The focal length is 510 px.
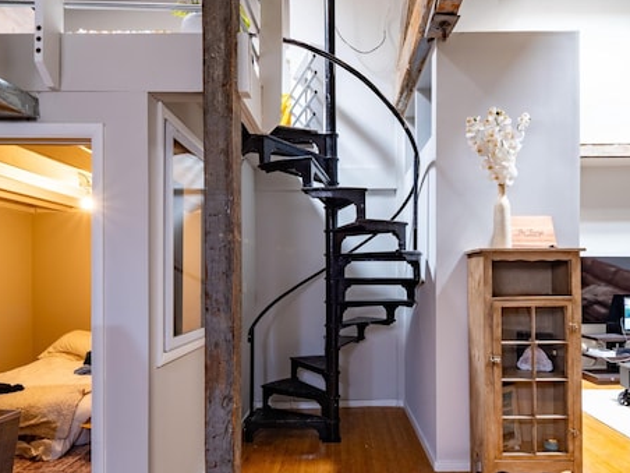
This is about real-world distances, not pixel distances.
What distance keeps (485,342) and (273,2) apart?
7.97 feet

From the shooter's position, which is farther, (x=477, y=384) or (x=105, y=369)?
(x=477, y=384)

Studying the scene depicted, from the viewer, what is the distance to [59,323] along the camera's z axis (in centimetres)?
609

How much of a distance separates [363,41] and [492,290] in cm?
321

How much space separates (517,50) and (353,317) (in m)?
2.88

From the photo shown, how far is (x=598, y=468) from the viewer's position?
3.24 metres

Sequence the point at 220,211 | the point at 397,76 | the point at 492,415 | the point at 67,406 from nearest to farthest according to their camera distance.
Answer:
the point at 220,211 → the point at 492,415 → the point at 67,406 → the point at 397,76

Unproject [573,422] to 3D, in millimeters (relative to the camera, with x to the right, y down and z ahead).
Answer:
(1541, 1105, 2868)

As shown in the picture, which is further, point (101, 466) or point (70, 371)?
point (70, 371)

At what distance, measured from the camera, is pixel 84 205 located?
552cm

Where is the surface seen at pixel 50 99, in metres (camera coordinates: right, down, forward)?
(-1.23, -0.64, 2.54)

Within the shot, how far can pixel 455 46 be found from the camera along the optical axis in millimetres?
3388

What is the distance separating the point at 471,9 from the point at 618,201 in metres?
3.24

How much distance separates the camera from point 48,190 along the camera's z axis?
186 inches

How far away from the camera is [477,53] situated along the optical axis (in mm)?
3387

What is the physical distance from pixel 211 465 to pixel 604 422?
3.60 m

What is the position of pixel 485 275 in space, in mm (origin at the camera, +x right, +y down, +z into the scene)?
(1025, 234, 2956)

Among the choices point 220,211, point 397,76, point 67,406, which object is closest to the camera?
point 220,211

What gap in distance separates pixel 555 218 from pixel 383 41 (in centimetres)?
277

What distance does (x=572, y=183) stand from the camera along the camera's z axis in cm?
331

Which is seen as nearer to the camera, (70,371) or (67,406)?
(67,406)

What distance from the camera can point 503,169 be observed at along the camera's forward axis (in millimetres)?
3083

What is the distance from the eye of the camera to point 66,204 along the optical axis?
18.4 feet
